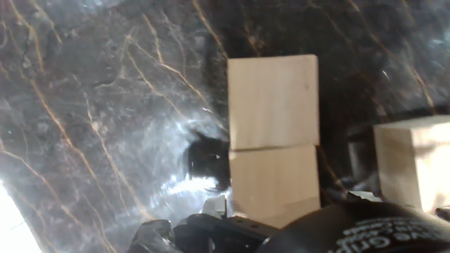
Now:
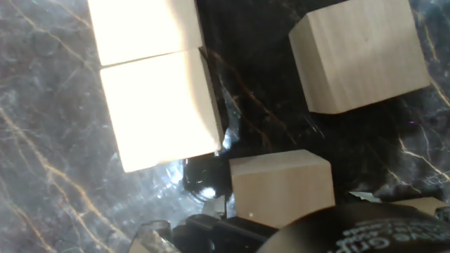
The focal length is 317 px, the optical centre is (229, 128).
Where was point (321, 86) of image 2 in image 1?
[410, 188]
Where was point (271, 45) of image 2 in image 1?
[356, 133]
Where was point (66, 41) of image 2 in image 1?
[178, 106]
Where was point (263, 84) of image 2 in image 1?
[344, 166]
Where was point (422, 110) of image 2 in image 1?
out of view
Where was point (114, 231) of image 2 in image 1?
out of view
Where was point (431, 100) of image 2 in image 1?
out of view
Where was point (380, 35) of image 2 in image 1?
out of view
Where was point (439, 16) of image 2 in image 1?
out of view
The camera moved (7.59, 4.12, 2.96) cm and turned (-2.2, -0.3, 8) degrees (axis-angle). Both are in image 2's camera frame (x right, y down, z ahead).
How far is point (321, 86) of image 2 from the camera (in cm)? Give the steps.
Match in image 1: (410, 188)
Lens distortion: small
Corrected for the turn = (410, 188) rotated by (2.2, 0.3, -8) degrees = (417, 150)
Parallax in x = 417 - 321 = 96 px
Pixels from centre = 417 - 229 = 188 px
Depth = (focal length * move right - pixels from centre * move ahead) / parallax = (317 * 7.59 - 188 * 2.96) / 96 = (2406.03 - 556.48) / 96 = 1849.55 / 96 = 19.3 cm
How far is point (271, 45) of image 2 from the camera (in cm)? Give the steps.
Match in image 1: (356, 133)
Lens distortion: small
Corrected for the turn = (356, 133) rotated by (2.2, 0.3, -8) degrees = (357, 103)
Parallax in x = 357 - 271 = 86 px
Pixels from centre = 357 - 229 = 128 px
Depth = (focal length * move right - pixels from centre * move ahead) / parallax = (317 * 7.59 - 128 * 2.96) / 86 = (2406.03 - 378.88) / 86 = 2027.15 / 86 = 23.6 cm
